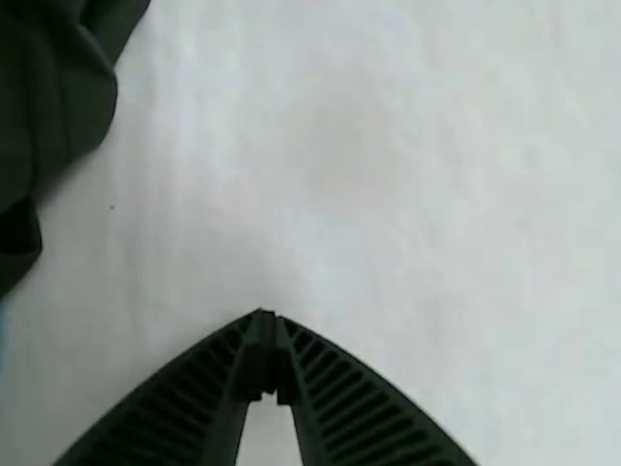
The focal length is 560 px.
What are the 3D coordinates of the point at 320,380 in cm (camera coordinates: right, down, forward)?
(0.2, 2.6, 9.8)

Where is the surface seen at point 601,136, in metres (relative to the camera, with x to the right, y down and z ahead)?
(0.060, -0.020, 0.117)

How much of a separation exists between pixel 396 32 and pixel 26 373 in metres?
0.118

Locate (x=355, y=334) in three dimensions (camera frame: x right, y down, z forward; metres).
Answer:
(0.010, 0.023, 0.128)

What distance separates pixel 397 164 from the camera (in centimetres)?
12.2

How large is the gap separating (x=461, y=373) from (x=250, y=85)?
0.079 meters

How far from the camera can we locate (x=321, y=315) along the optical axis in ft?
0.420

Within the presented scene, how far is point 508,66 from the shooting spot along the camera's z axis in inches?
4.64

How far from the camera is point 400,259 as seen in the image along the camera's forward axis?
0.125 meters

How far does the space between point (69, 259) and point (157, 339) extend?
0.028 m

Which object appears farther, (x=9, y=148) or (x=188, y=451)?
(x=9, y=148)

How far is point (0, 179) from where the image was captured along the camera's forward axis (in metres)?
0.106

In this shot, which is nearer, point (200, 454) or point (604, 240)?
point (200, 454)

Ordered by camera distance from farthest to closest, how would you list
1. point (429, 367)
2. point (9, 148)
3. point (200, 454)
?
point (429, 367) > point (9, 148) > point (200, 454)

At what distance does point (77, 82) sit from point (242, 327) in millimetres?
58

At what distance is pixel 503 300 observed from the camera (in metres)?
0.123

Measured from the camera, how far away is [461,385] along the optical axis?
12.6cm

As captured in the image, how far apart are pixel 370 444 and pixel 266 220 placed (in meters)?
0.058

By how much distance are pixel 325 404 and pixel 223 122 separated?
66 mm

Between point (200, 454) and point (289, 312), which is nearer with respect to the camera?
point (200, 454)

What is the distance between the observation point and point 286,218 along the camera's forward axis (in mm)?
126

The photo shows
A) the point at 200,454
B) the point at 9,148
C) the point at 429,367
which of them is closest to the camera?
the point at 200,454

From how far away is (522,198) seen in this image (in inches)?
4.74
